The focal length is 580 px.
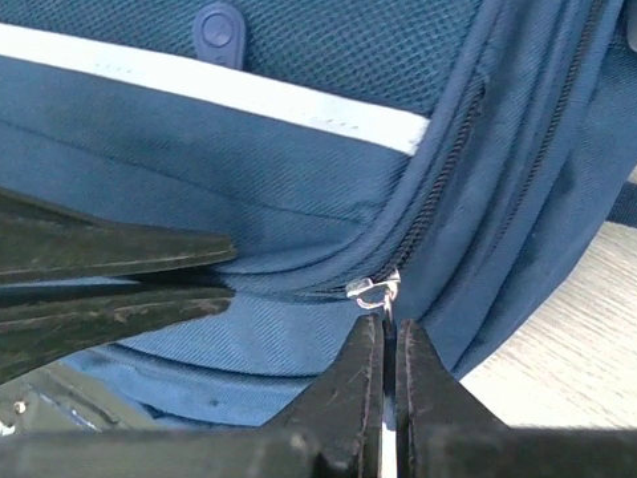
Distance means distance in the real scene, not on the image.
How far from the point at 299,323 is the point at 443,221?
49 millimetres

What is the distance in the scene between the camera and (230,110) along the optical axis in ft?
0.494

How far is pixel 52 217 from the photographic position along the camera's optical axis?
0.118 meters

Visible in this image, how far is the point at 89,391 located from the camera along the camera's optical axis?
0.408 metres

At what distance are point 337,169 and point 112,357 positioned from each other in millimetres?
159

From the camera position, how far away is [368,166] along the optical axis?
0.137 m

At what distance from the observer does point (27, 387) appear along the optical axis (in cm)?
43.0

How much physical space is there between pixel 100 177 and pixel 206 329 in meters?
0.054

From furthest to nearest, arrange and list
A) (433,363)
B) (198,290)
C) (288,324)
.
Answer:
(288,324), (198,290), (433,363)

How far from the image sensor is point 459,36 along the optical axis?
0.132 meters

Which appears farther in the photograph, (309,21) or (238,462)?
(309,21)

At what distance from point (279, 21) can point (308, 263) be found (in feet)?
0.199

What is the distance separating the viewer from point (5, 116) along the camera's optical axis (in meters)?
0.187

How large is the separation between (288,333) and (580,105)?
4.56 inches

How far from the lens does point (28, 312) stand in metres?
0.111

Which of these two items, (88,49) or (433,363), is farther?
(88,49)

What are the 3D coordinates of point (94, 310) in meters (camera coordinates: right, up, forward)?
(-0.044, -0.014, 0.120)

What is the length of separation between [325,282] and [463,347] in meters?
0.085

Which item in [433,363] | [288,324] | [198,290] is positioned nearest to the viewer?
[433,363]

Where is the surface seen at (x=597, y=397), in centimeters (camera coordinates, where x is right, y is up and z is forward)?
(14.2, -8.1, 27.0)

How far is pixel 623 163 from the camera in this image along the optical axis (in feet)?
0.662

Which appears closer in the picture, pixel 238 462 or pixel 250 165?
pixel 238 462

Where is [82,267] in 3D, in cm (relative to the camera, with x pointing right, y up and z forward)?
(-4.4, -0.6, 11.7)
